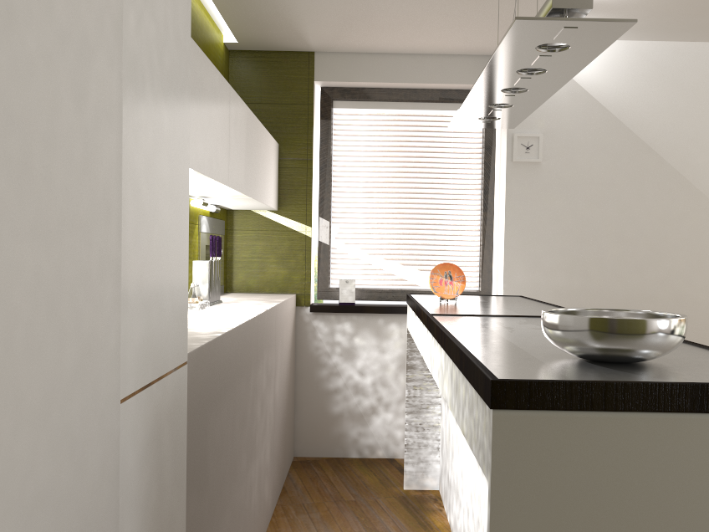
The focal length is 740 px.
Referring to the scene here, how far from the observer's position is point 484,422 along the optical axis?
1.41 meters

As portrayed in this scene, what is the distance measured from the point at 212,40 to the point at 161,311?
121 inches

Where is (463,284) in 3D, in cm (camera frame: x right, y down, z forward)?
(53, 9, 358)

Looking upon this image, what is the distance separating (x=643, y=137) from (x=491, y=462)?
395 cm

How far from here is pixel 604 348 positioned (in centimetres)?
152

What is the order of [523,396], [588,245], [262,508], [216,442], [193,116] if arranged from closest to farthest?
[523,396]
[216,442]
[193,116]
[262,508]
[588,245]

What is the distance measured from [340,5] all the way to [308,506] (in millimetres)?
2669

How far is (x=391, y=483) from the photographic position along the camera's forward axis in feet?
14.4

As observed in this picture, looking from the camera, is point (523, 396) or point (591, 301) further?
point (591, 301)

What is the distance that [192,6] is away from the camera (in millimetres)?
3885

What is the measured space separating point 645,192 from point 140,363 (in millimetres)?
4006

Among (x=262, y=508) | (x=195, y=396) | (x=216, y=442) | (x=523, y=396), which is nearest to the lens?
(x=523, y=396)

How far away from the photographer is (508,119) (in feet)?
11.1

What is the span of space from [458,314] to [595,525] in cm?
148

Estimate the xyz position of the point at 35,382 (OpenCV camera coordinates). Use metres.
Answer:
(-0.45, 0.16, 1.05)

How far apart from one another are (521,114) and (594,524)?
227 cm

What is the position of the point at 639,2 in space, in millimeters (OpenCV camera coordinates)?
(1553, -1434, 4035)

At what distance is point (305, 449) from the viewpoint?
16.1 ft

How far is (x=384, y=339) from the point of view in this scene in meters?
4.90

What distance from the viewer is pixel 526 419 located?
1.32m

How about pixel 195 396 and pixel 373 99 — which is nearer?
pixel 195 396

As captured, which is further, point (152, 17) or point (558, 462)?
point (152, 17)

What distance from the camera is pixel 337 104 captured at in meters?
5.05
